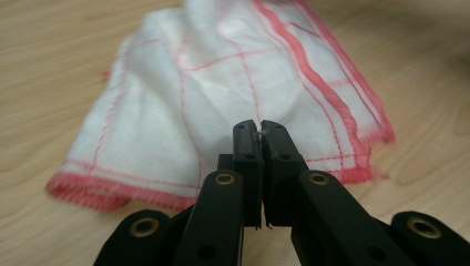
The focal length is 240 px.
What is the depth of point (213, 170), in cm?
11.2
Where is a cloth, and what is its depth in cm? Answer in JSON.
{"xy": [225, 62], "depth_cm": 16.0}
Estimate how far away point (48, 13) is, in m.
0.193
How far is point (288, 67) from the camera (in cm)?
16.3
